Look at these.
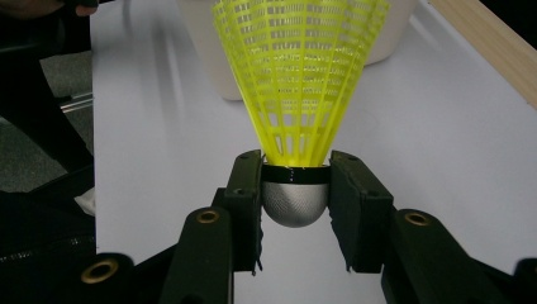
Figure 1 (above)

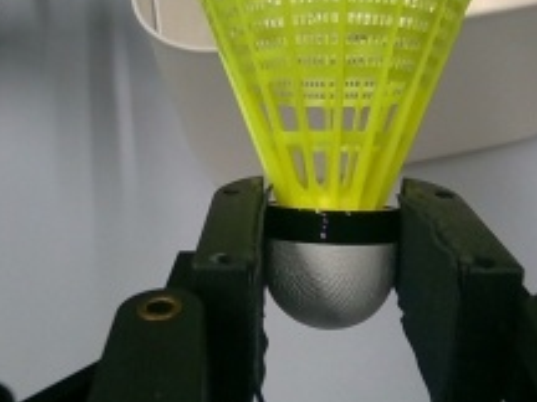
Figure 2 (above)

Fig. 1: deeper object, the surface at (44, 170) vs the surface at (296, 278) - The surface at (44, 170).
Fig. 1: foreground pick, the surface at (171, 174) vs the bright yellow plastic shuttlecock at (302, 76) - The bright yellow plastic shuttlecock at (302, 76).
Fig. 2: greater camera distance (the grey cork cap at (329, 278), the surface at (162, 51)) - The surface at (162, 51).
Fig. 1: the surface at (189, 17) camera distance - 233 mm.
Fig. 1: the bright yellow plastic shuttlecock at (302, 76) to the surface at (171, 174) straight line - 266 mm.
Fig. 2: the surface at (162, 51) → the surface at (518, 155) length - 253 mm.
